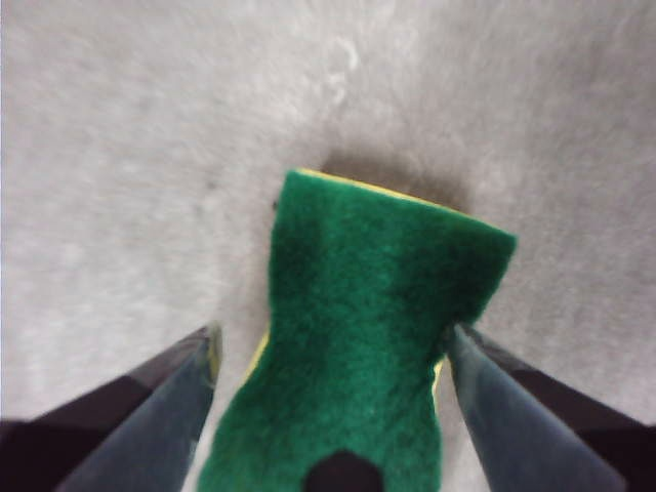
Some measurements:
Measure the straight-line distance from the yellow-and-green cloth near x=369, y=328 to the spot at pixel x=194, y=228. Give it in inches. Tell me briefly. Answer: Looks like 3.0 inches.
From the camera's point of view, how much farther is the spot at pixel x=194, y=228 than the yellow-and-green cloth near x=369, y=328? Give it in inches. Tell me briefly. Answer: It's 1.7 inches farther away.
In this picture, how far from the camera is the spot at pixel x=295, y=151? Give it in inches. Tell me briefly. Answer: It's 6.3 inches away.
